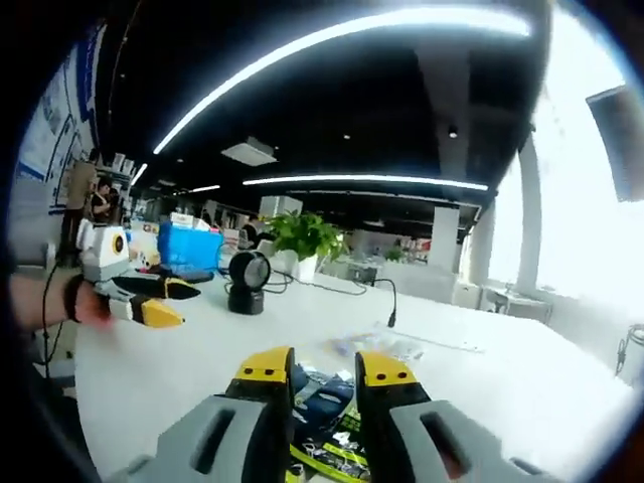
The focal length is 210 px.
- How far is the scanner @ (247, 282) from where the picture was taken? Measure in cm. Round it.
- Approximately 40 centimeters.
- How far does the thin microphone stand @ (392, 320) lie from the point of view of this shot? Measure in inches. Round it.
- Looks like 20 inches.
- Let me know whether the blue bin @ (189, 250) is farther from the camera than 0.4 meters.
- yes
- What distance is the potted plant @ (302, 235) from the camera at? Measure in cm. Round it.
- 89 centimeters or so.
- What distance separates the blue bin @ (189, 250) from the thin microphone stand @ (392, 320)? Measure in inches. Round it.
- Straight line: 25 inches.
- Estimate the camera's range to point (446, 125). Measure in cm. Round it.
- The depth is 214 centimeters.
